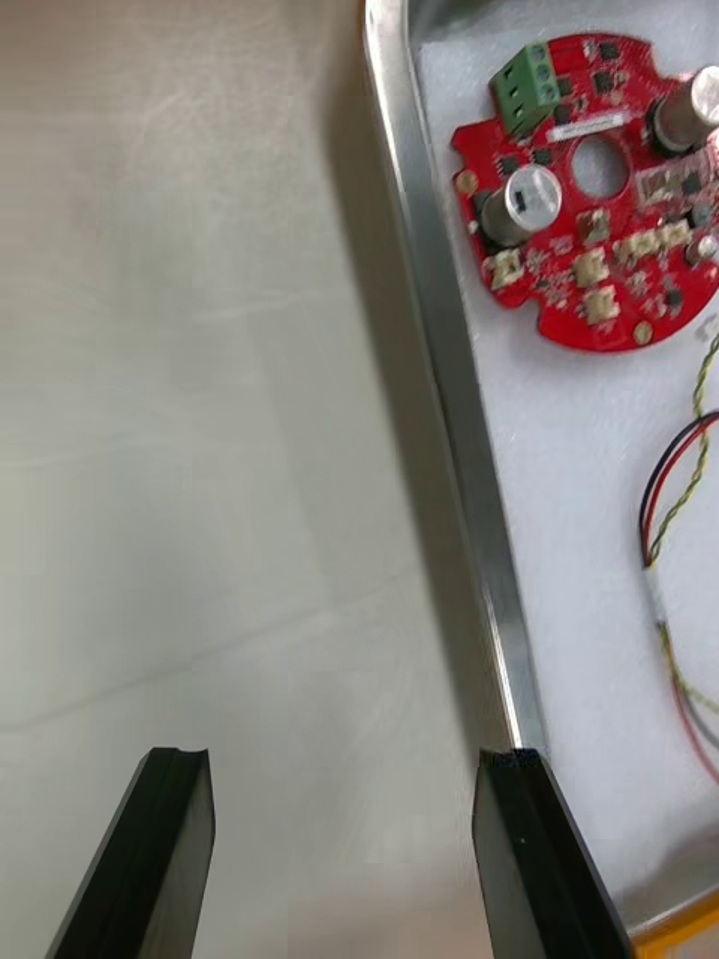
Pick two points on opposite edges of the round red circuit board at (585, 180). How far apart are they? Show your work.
Physical size: about 8.6 cm
Opposite edges: (585, 35), (585, 349)
Size in the image = 349 - 35 = 314 px
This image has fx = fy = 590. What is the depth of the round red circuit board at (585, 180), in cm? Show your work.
Depth = focal length * physical size / size in the image = 590 * 8.6 / 314 = 16.2 cm
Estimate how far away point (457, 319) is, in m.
0.160
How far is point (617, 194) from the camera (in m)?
0.167
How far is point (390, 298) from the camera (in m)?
0.172
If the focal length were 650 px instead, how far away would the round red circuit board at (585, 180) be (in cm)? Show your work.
Depth = focal length * physical size / size in the image = 650 * 8.6 / 314 = 17.8 cm
